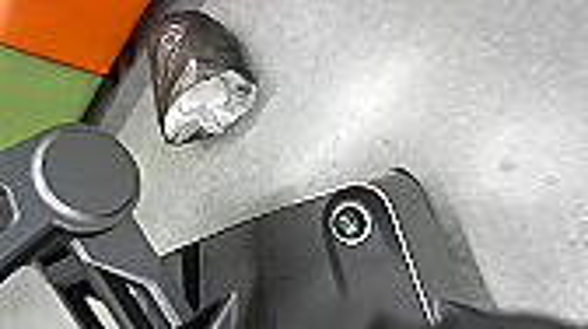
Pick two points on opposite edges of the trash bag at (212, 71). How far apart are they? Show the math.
True size ≈ 24.3 cm
Endpoints: (156, 80), (246, 67)
Size in the image = √((246 − 156)² + (80 − 67)²) = 91 px
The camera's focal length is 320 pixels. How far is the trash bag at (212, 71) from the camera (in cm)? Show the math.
Distance from the camera = focal length × true size ÷ size in the image = 320 × 24.3 ÷ 91 = 85.5 cm
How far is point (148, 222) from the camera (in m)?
1.13
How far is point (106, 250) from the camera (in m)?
0.37
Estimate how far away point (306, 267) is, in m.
0.44
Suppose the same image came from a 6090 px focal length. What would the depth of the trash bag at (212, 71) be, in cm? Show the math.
Distance from the camera = focal length × true size ÷ size in the image = 6090 × 24.3 ÷ 91 = 1626.2 cm
